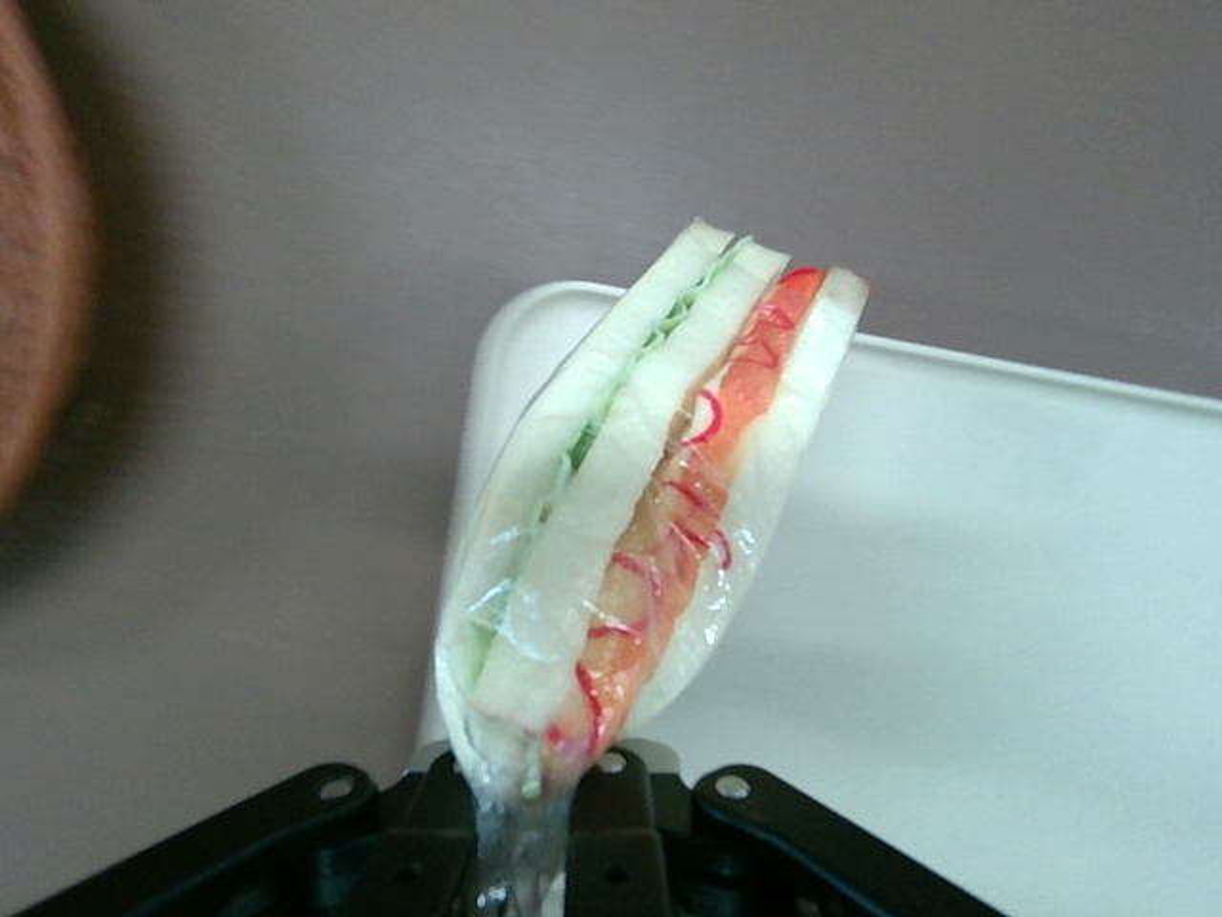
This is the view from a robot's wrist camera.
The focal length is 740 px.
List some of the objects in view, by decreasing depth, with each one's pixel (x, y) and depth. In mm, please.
1. white tray: [980, 625]; 286 mm
2. brown round object: [44, 211]; 215 mm

